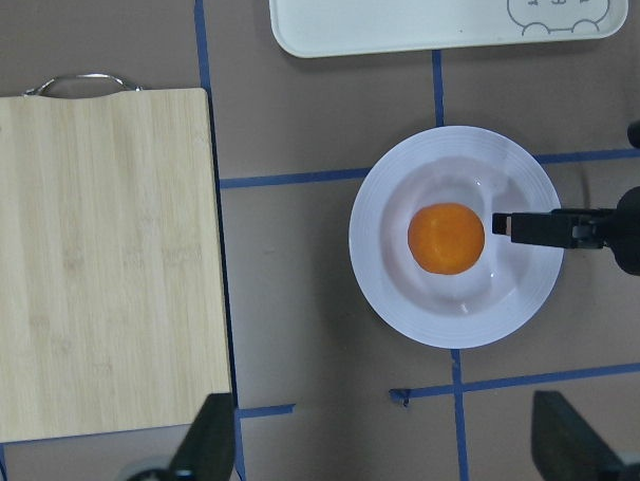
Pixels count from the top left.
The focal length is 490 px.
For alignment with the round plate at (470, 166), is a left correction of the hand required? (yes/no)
No
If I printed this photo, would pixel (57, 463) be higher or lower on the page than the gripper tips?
Lower
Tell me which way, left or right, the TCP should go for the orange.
right
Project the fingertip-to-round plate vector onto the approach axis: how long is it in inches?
14.1
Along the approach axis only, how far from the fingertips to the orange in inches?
11.8
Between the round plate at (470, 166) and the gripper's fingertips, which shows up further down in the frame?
The gripper's fingertips
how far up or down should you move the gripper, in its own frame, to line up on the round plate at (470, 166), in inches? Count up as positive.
3.2
